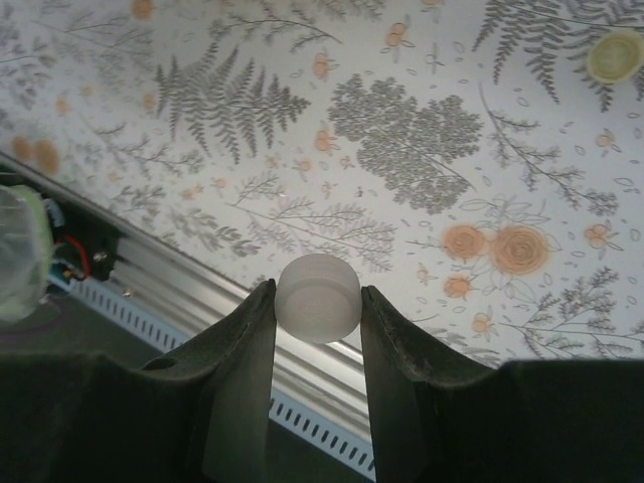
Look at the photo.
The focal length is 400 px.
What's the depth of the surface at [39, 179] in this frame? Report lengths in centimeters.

Maybe 46 centimeters.

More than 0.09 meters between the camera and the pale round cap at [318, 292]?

Yep

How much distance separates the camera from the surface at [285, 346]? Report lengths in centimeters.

Around 40 centimeters.

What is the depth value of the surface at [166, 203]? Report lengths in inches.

16 inches.

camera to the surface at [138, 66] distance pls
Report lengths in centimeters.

Looks like 38 centimeters.

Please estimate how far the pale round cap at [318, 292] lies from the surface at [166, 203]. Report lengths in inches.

That's roughly 13 inches.

